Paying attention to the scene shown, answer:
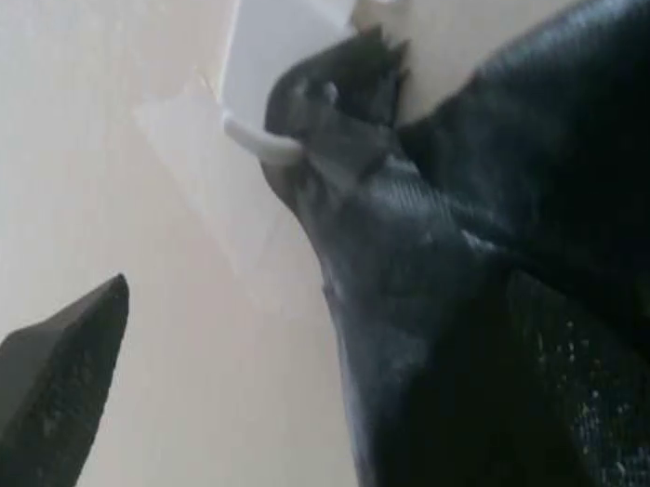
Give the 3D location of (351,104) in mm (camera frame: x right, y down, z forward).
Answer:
(7, -31, 138)

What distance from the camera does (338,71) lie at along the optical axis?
0.14m

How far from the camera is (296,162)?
0.14m

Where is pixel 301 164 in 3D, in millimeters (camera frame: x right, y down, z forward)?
(-7, -18, 139)

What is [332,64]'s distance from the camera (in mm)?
138

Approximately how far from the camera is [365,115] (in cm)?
13.8

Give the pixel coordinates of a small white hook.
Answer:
[262, 140]

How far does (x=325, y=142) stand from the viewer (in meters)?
0.14

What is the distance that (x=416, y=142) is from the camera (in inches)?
5.03

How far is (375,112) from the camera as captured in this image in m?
0.14

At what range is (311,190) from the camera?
13.9 cm
